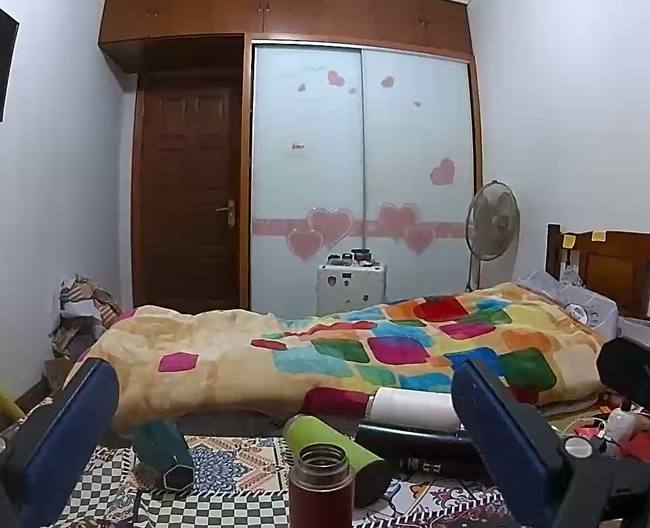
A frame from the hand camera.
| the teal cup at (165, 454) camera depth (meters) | 0.43 |
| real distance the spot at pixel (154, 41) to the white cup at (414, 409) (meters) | 2.64 |
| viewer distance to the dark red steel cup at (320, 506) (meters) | 0.30 |
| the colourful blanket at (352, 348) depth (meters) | 1.05 |
